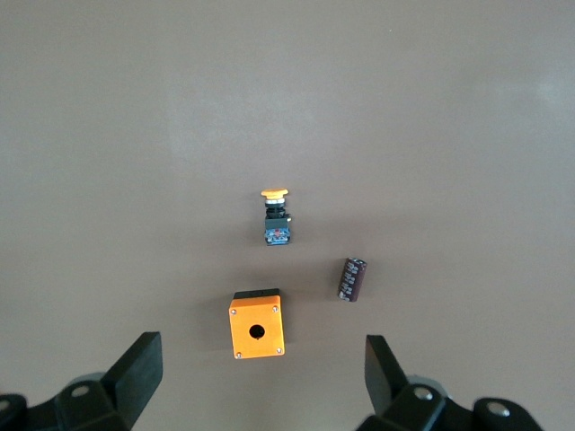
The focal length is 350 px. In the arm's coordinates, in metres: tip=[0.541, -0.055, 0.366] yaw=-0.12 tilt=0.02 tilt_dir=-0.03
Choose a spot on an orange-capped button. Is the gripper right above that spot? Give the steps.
Orange-capped button: at (276, 221)
Spot straight below the gripper: (274, 231)
Offset right in the picture ≈ 0.002 m
Offset up in the picture ≈ 0.015 m
Picture right, in the arm's axes = (cos(yaw), sin(yaw)) = (cos(-0.12), sin(-0.12)) = (0.993, -0.120)
Picture up, in the arm's axes = (-sin(yaw), cos(yaw)) = (0.120, 0.993)
Move = offset right · picture right + offset up · picture up = 0.002 · (0.993, -0.120) + 0.015 · (0.120, 0.993) = (0.004, 0.015) m
Target = tip + move = (0.541, -0.055) + (0.004, 0.015) = (0.545, -0.040) m
Length of the move = √(0.004² + 0.015²) = 0.016 m
Lined up (within 0.02 m)? 0.016 < 0.02, so yes
